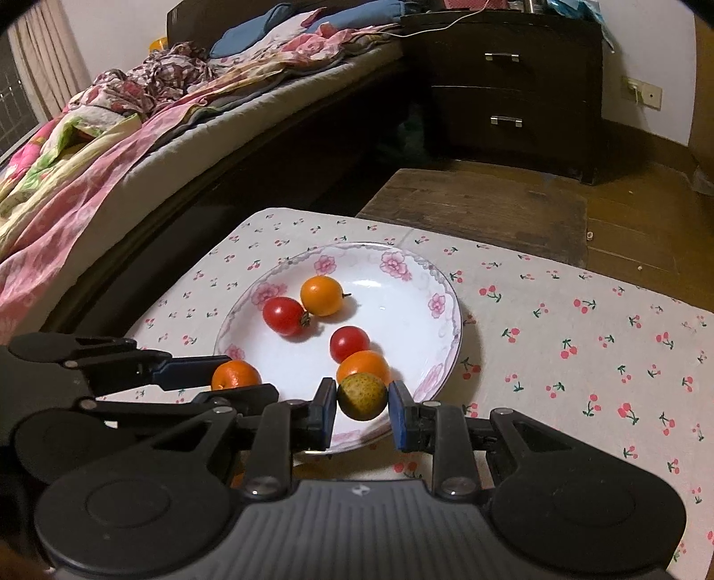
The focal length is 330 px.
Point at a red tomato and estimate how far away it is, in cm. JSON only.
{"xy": [348, 341], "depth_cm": 22.7}
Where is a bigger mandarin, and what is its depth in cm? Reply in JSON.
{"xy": [365, 361], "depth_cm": 20.4}
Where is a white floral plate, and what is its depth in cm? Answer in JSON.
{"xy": [402, 300], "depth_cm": 26.6}
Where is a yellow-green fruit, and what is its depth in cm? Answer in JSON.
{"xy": [363, 391], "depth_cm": 13.7}
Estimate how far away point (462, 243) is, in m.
0.304
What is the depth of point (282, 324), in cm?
25.8
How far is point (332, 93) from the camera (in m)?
0.579
